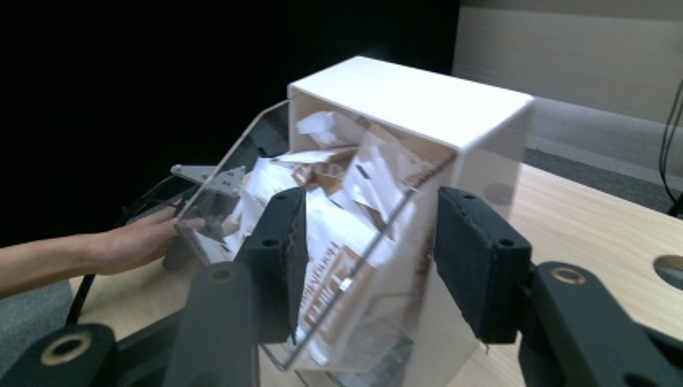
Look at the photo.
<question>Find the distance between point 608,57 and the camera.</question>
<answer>133.1 cm</answer>
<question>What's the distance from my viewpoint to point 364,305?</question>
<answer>16.3 cm</answer>
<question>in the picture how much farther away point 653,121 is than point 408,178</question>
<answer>116.6 cm</answer>
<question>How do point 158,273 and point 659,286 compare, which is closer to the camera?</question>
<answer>point 659,286</answer>
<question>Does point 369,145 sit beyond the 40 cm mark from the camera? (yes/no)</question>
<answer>no</answer>
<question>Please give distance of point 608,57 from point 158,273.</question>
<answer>165.9 cm</answer>
